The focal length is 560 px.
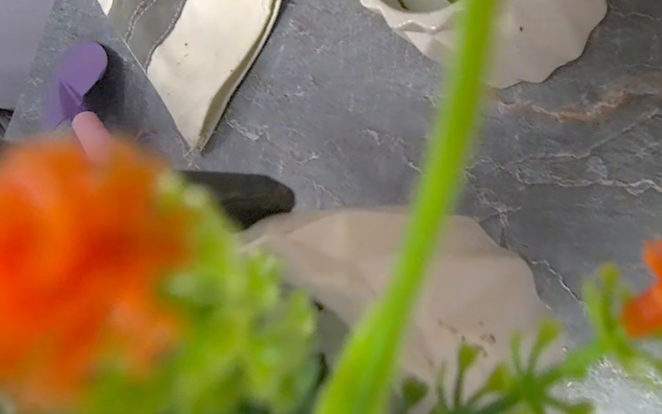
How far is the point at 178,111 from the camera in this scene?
1.311 feet

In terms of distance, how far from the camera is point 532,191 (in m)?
0.24

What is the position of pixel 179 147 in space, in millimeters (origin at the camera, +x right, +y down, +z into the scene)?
(-97, -39, 407)

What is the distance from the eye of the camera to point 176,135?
410mm

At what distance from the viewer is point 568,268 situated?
0.747 ft

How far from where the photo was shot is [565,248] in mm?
229

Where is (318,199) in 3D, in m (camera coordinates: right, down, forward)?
(-0.004, -0.005, 0.323)

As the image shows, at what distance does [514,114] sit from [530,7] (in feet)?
0.23

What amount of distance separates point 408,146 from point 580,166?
0.293ft

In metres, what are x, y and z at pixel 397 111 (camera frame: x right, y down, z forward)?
(0.037, -0.047, 0.290)

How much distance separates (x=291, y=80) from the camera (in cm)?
34.2

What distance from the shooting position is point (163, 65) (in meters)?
0.41

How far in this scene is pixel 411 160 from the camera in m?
0.28

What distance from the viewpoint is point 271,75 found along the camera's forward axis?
0.35 metres

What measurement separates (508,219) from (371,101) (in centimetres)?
9.9
